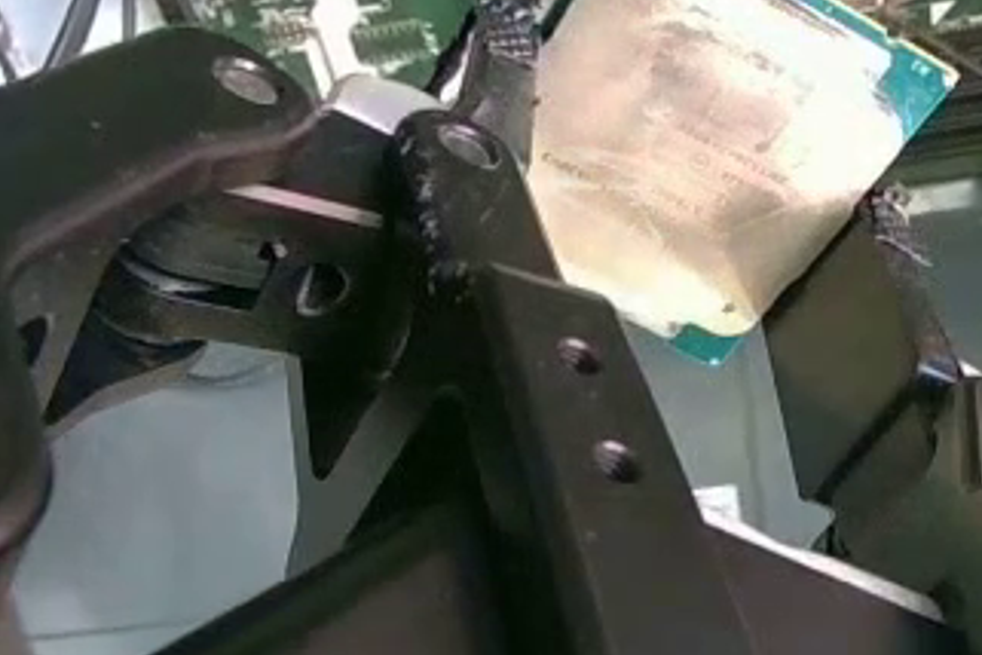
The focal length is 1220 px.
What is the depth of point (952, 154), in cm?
33.6
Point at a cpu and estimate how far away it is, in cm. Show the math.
Location: (702, 154)
Endpoints: (542, 45), (845, 225)
Span in pixels = √((845 - 542)² + (225 - 45)²) = 352 px
Physical span ≈ 4.3 cm
Depth = focal length × physical span / span in pixels = 1220 × 4.3 / 352 = 14.9 cm
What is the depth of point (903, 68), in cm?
14.1
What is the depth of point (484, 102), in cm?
12.9
